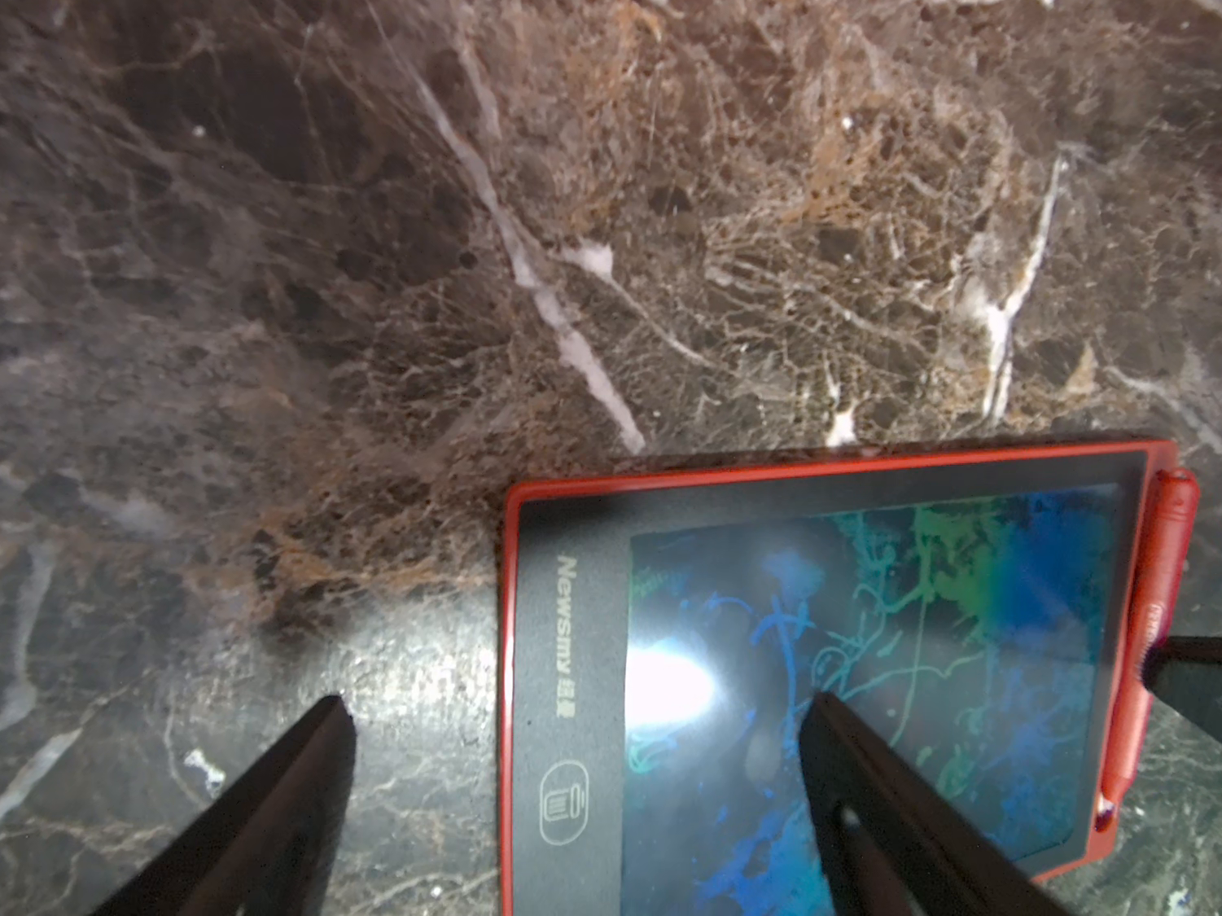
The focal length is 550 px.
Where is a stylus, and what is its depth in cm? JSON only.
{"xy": [1169, 531], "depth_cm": 17.1}
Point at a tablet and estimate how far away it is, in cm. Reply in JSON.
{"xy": [920, 585], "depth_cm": 15.2}
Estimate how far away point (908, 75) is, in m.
0.135
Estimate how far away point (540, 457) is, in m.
0.120
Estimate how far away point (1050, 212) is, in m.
0.155
